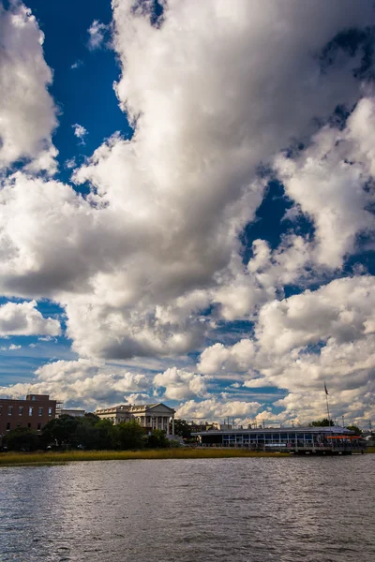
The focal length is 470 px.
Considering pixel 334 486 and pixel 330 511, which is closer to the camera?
pixel 330 511

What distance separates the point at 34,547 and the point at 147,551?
7508mm

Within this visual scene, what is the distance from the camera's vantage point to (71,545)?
3119 centimetres

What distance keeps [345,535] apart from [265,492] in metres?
25.0

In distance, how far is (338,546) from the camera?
31.1 meters

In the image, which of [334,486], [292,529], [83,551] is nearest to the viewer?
[83,551]

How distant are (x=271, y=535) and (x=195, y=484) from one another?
32180 mm

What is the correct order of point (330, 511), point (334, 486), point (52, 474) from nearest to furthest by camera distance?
point (330, 511), point (334, 486), point (52, 474)

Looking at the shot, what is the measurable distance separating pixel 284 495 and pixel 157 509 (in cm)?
1783

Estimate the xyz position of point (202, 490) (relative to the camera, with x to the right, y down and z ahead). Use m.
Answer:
(1.92, 25.95, 58.28)

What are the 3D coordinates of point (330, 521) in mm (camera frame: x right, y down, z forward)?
(11916, 20042, 39219)

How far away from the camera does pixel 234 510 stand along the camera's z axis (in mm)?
43656

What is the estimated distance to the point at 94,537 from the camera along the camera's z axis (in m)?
33.5

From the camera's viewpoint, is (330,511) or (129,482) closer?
(330,511)

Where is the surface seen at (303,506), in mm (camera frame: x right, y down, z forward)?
(11649, 22685, 47344)

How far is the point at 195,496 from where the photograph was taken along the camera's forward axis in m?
52.6

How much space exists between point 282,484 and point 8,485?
37566 mm

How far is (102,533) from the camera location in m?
34.6

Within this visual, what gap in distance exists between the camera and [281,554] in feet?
95.0

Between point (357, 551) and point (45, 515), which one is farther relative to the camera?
point (45, 515)

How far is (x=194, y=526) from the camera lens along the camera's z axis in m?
36.5

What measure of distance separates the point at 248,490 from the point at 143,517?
76.2 feet

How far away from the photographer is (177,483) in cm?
6569
